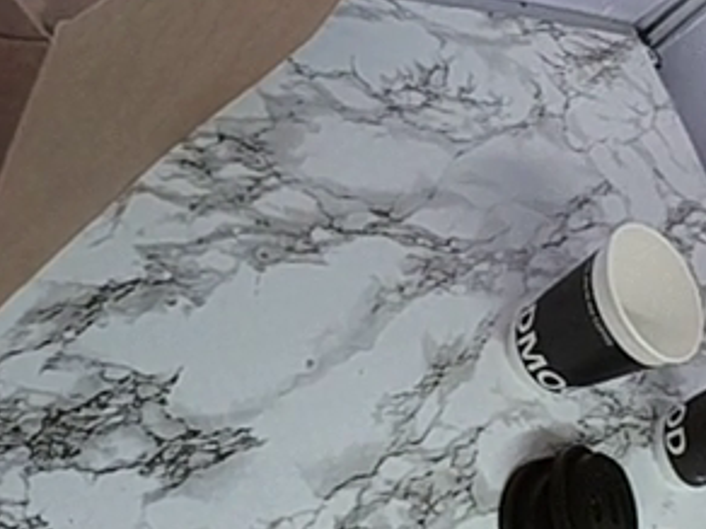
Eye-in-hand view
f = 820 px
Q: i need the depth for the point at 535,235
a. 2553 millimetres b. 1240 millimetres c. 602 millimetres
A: c.
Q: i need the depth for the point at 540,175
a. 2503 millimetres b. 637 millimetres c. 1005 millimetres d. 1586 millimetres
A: b.
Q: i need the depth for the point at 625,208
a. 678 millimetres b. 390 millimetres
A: a.
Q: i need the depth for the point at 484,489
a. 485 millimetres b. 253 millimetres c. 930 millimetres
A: a.
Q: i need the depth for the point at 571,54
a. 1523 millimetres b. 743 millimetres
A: b.
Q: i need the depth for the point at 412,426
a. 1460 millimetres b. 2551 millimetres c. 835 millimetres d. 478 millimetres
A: d.
